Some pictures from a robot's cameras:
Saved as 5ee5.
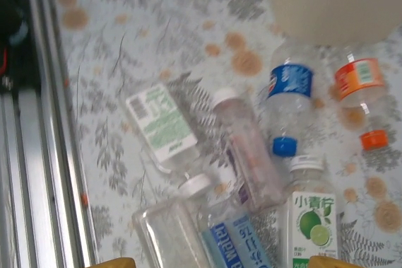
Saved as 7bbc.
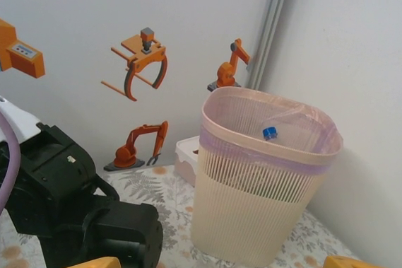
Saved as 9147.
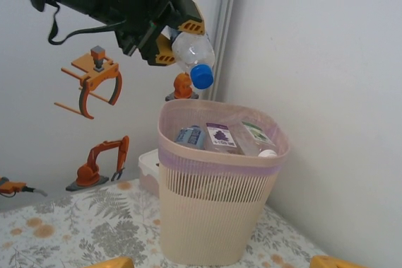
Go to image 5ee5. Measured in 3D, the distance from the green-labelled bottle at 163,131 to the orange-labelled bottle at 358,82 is 255 mm.
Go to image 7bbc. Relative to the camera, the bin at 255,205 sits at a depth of 497 mm.
